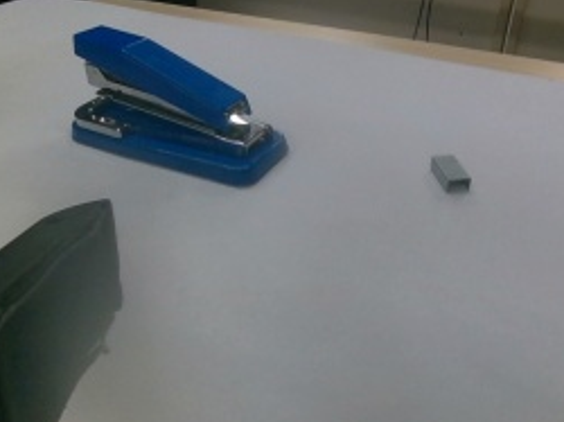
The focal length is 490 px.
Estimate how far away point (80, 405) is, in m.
0.161
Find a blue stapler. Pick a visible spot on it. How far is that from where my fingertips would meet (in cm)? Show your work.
Where the fingertips would meet: pixel (342, 212), depth ≈ 11.2 cm
Blue stapler: pixel (165, 116), depth ≈ 27.9 cm
Ahead = object depth − fingertip depth = 27.9 − 11.2 = 16.7 cm
Right of the fingertips ≈ -8.7 cm
Down from the fingertips ≈ -4.5 cm
Distance = √(ahead² + right² + down²) = √(16.7² + (-8.7)² + (-4.5)²) = 19.4 cm
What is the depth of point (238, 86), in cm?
36.6
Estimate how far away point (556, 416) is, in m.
0.154
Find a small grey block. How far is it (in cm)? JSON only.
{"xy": [450, 170], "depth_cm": 25.8}
